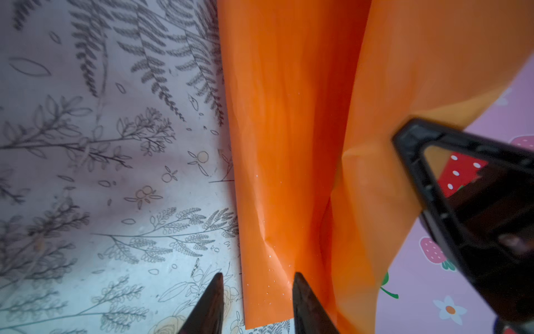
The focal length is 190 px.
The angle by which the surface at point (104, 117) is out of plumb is 90 deg.
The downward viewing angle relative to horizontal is 42 deg.
